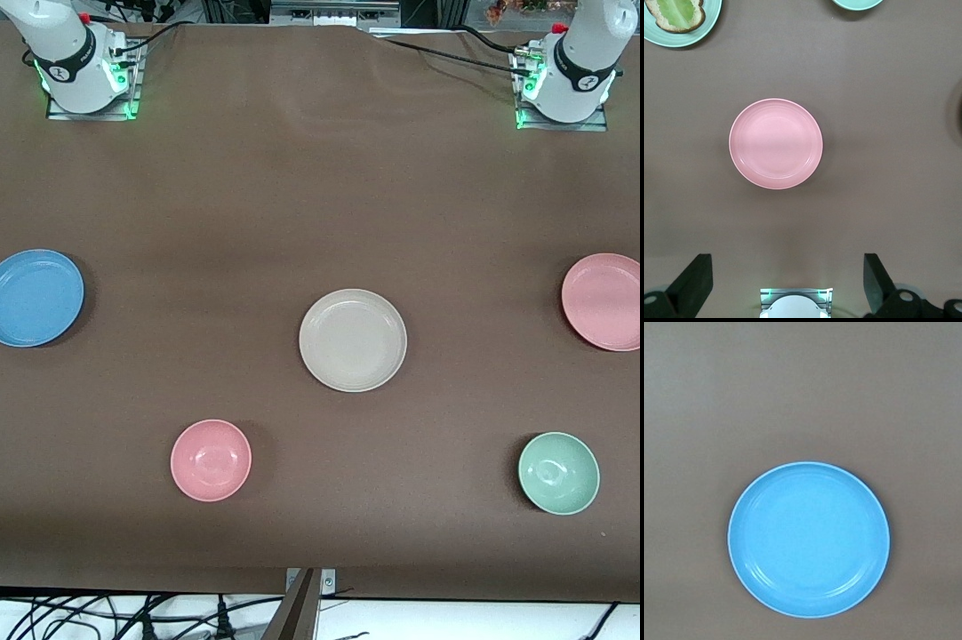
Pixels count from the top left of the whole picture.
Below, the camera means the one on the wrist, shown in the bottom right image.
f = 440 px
Input: Measured side to side, is the blue plate at column 810, row 540 larger than 20 inches?
Output: Nope
Input: Say the depth of the blue plate at column 810, row 540. Measure in inches.
Output: It's about 21.9 inches away.
